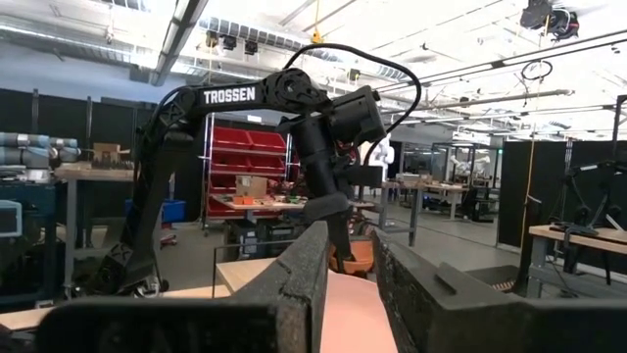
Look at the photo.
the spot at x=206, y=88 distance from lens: 1.6 ft
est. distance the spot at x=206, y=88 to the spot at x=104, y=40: 14.3 ft
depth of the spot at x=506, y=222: 13.1 ft
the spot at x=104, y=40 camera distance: 12.5 ft
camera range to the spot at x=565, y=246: 6.4 ft
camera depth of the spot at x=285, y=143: 14.8 ft
